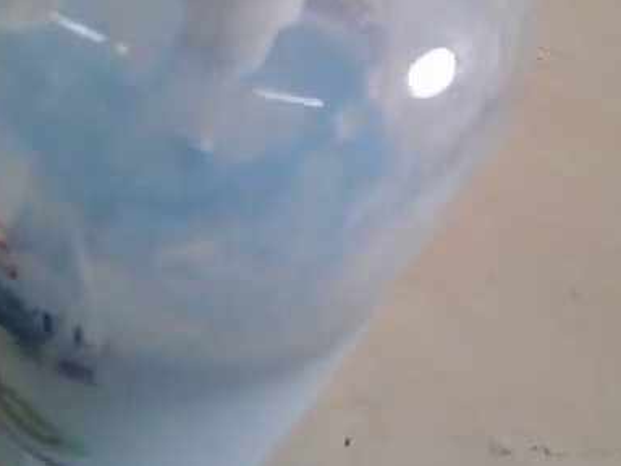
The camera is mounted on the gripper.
The real-world distance between the surface at (x=584, y=18) and the surface at (x=589, y=101) is approximately 0.06 metres.
The real-world distance between the surface at (x=571, y=243) and the surface at (x=566, y=338) is approximately 0.04 metres.
The real-world distance between the surface at (x=618, y=330) and the surface at (x=455, y=332) is approximately 0.06 metres.
